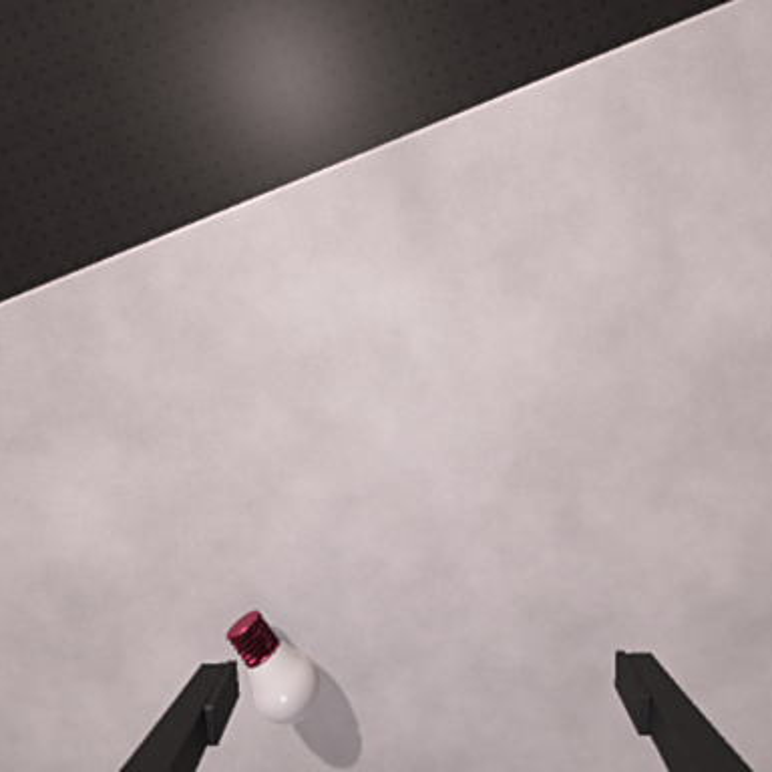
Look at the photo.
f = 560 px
Q: What three-part shift, in the hand's frame, reaches the surface at column 491, row 137? Use a full sentence.
A: For the jaws to reach the surface at column 491, row 137, they need to travel 2.7cm right, 15.8cm up and 10.4cm forward.
Q: what's the forward distance to the bulb from the fingertips along the approach axis
Use a full sentence.
A: The remaining forward travel before the fingers are even with the bulb is 8.0cm.
Q: To get the tool pointing straight at the surface at column 662, row 399, which way do I go and by how much? Use a full sentence.
A: To face the surface at column 662, row 399 head-on, the hand should translate 10.3cm right and 5.2cm up.
Q: hmm, the bulb... left of my hand or right? Use a full sentence.
A: The lateral correction needed for the bulb is to the left.
Q: Compute the distance along the gripper's forward axis from the finger tips to the surface at column 141, row 592. Use a full sentence.
A: Only counting the approach direction, the surface at column 141, row 592 is forward of the fingertip plane by 10.4cm.
